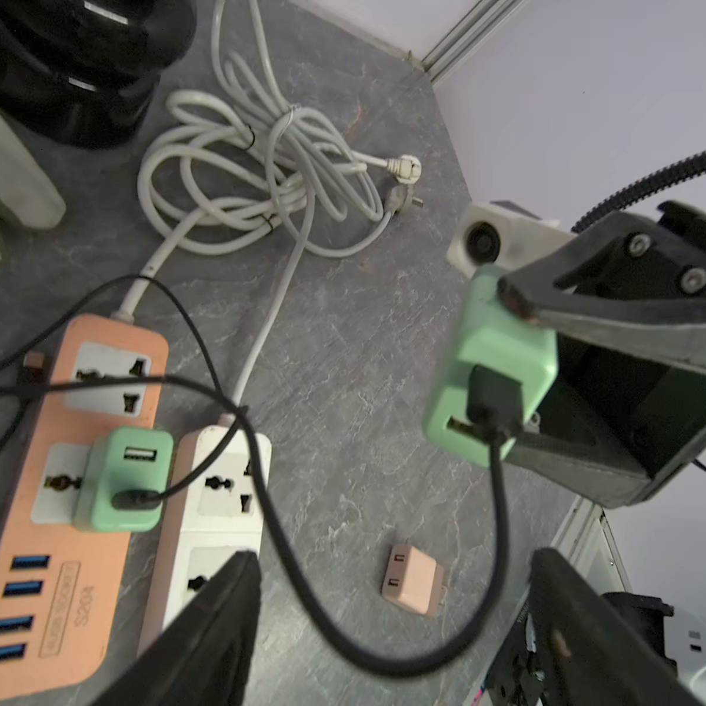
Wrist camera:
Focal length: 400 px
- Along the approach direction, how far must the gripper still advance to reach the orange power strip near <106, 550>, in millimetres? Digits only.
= 66
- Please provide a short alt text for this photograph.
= A robotic gripper holds a small block with a cable attached above a grey marbled surface with power strips.
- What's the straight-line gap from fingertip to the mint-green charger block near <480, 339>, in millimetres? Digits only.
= 57
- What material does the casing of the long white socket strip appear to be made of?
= Hard plastic
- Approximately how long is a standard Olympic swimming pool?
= A standard Olympic swimming pool is 50 metres long.
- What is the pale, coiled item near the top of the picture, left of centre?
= A bundle of white power cords
